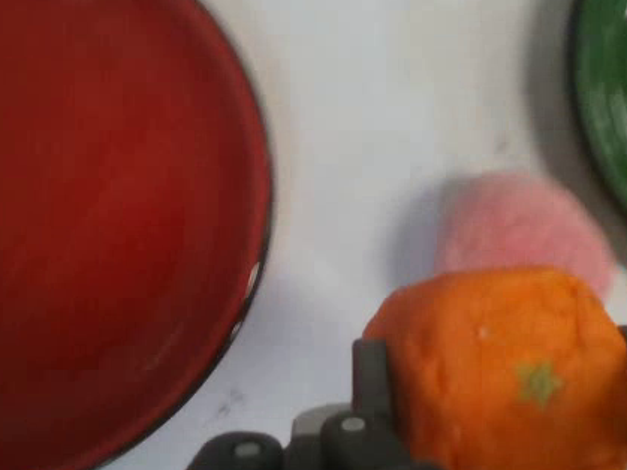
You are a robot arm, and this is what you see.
Next: depth of point (317,118) minus depth of point (286,463). Round it.
26 cm

Depth to point (497,104), please. Round it.
39 cm

what depth is point (23,114) at
Round it.
38 cm

In this picture, how far from the camera is point (512,27)? Round it.
40 cm

Please tell me the depth of point (12,298) as seen from the camera. Round it.
37 cm

Camera-to-point (66,217) range? Round it.
38 cm

If you measured straight from point (66,217) to point (512,27) with a ruler, what would you get? Round it.
21 cm

